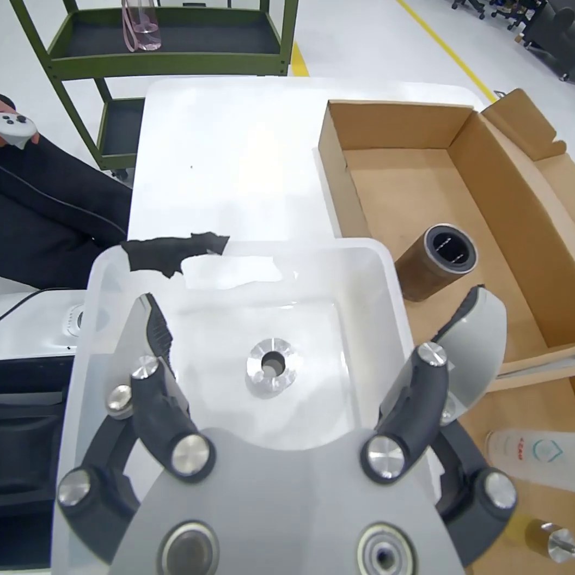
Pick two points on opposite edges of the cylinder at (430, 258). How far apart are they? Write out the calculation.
Real span: about 5.0 cm
Edge pixels: (418, 237), (447, 285)
Span in pixels = sqrt((447 - 418)^2 + (285 - 237)^2) = 56 px
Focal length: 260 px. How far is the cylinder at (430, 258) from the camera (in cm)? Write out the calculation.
Distance from the camera = focal length * real span / span in pixels = 260 * 5.0 / 56 = 23.2 cm
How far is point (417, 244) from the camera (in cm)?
23.4
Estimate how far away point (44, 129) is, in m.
1.12
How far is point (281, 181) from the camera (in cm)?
33.2
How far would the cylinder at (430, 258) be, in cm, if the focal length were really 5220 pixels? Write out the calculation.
Distance from the camera = focal length * real span / span in pixels = 5220 * 5.0 / 56 = 466.1 cm
